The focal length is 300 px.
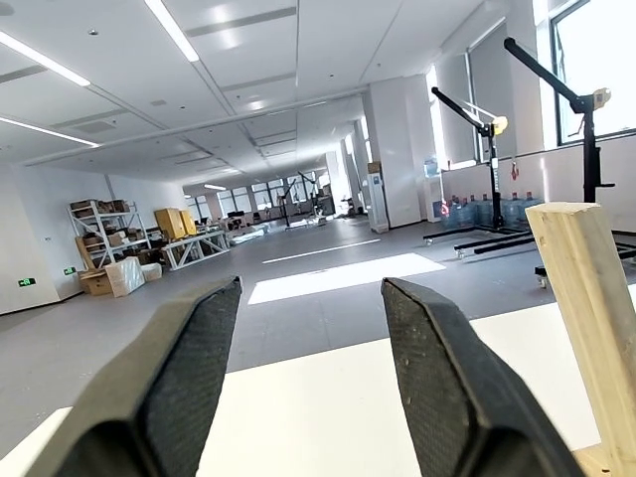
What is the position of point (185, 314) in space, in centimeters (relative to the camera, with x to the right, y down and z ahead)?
(-2.9, 1.2, 6.7)

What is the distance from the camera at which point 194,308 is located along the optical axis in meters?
0.069

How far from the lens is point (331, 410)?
1.185ft

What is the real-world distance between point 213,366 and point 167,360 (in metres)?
0.020

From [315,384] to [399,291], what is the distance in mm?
369

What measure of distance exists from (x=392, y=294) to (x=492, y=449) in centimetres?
4.3

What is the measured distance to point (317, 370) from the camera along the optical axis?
445 millimetres

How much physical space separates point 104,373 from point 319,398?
0.366 m

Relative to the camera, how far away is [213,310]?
7.6cm

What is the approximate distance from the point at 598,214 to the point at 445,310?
166 mm

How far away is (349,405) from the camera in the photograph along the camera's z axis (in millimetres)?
363

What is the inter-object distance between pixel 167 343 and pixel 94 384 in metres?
0.013

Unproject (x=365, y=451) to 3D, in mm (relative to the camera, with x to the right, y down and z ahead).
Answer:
(47, 191, 302)

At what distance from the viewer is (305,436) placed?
33.2cm

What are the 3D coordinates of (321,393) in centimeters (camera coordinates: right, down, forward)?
(0.5, 17.4, 39.4)

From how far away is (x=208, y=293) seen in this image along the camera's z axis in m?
0.076

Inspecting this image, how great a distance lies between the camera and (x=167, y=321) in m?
0.066

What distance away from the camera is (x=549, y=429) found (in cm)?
6.5
